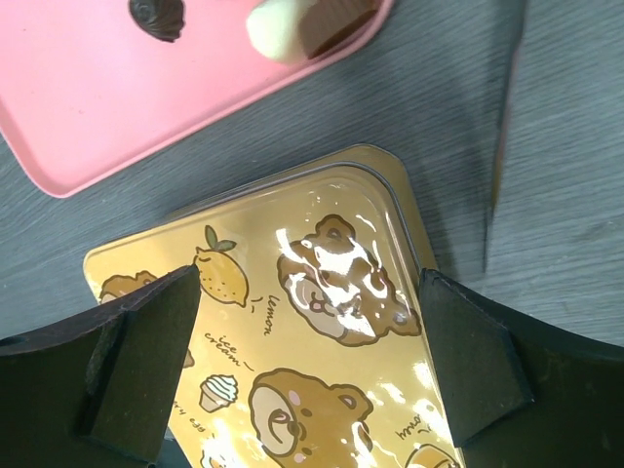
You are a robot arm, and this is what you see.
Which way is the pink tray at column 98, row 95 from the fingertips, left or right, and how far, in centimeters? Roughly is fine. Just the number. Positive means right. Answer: -14
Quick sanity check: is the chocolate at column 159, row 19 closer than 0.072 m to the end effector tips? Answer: no
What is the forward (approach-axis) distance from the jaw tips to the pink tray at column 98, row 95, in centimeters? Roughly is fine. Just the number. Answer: 14
